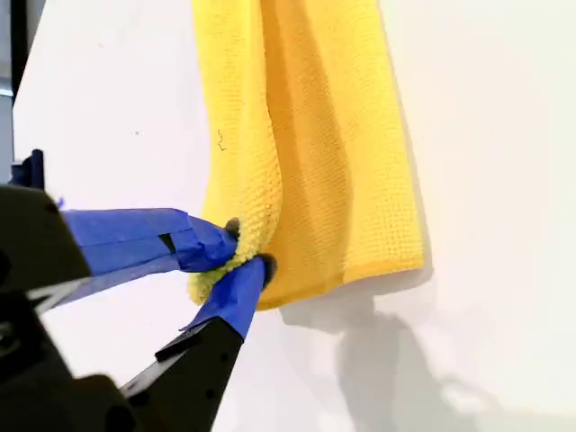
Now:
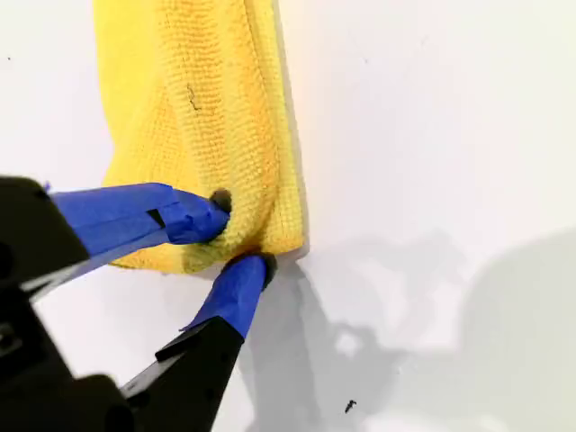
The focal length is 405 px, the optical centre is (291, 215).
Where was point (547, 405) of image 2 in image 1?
out of view
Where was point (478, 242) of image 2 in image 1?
out of view
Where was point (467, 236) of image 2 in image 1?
out of view
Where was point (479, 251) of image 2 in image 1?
out of view
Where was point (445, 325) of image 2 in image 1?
out of view
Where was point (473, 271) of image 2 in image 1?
out of view
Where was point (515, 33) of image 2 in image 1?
out of view
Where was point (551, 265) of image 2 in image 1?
out of view
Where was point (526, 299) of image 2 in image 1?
out of view
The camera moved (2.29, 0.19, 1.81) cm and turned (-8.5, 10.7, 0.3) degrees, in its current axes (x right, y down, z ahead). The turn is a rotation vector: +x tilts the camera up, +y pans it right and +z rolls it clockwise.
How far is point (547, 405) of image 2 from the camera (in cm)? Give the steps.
In image 1: out of view, so can't triangulate
Depth by eye ≈ 12.6 cm
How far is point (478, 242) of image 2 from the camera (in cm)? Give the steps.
In image 1: out of view, so can't triangulate
Depth by eye ≈ 13.0 cm
